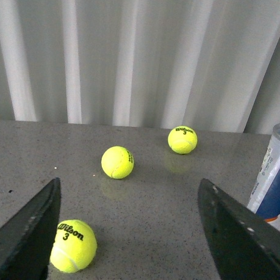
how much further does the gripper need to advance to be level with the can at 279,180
approx. 14.2cm
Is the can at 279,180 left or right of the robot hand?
right
